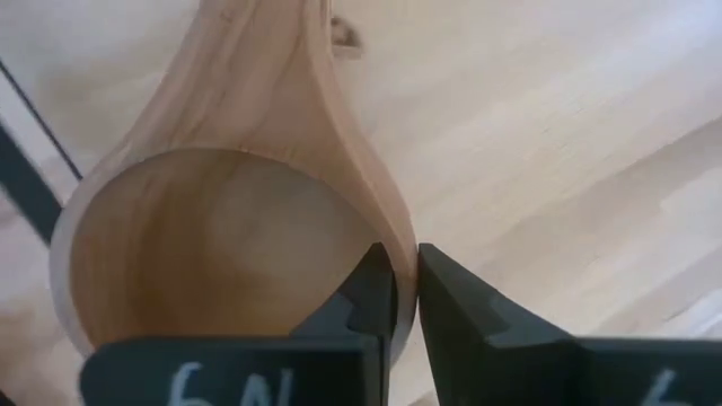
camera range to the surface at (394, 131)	31 cm.
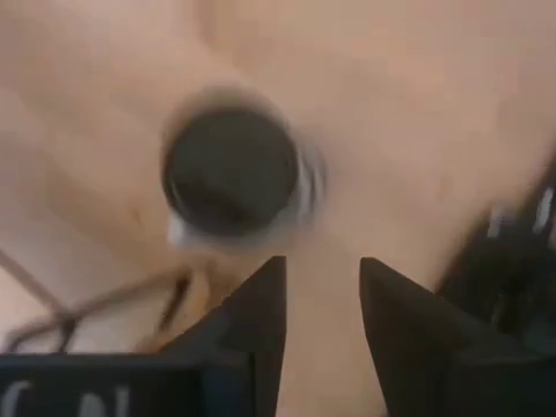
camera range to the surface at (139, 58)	37 cm.
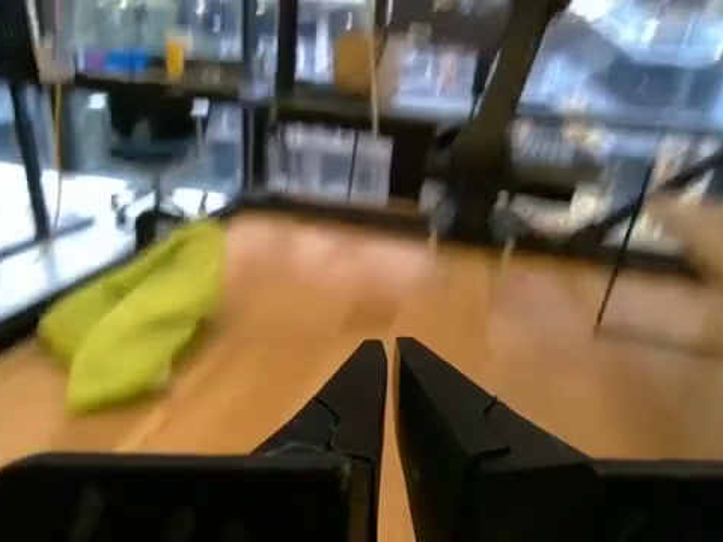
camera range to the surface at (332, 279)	58 cm.
